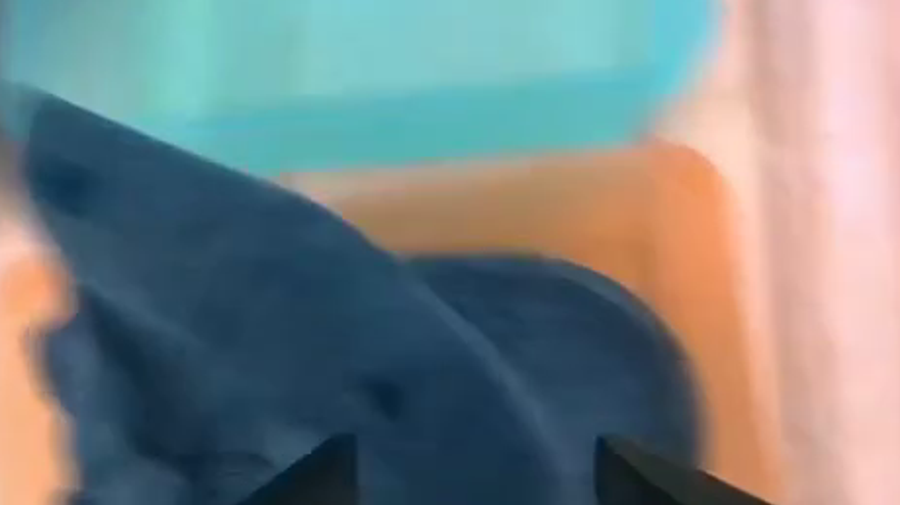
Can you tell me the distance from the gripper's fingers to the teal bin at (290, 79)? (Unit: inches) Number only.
9.1

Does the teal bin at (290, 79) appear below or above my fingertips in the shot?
above

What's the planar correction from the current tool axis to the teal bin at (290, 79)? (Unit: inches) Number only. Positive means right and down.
-2.5, -2.8

